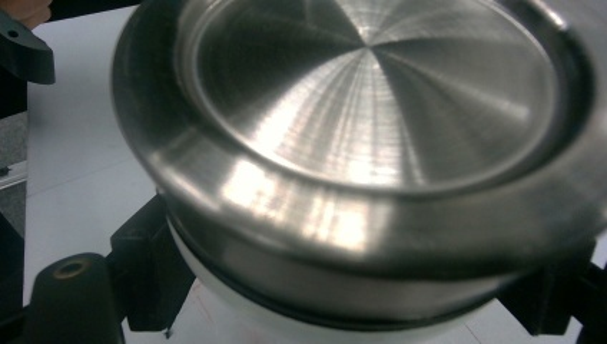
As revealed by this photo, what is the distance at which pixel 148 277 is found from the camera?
0.067 metres

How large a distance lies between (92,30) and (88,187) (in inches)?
8.73

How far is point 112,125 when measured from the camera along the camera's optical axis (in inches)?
9.86

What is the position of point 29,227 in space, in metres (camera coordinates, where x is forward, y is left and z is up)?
(0.197, 0.175, -0.035)

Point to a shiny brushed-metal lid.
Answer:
[372, 122]

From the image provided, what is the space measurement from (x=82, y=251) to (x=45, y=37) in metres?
0.276

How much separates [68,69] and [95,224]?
19.0 centimetres

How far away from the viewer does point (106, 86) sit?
281mm

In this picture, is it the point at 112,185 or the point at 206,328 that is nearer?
the point at 206,328

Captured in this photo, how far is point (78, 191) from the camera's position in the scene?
0.697 ft

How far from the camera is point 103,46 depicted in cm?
32.0

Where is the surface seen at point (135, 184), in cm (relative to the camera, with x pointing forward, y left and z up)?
(21.5, 11.6, -0.9)

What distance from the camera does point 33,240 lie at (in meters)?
0.191

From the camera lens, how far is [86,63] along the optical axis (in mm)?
302

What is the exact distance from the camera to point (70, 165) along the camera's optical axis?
22.6cm

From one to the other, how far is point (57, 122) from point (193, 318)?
208 mm

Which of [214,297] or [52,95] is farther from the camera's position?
[52,95]
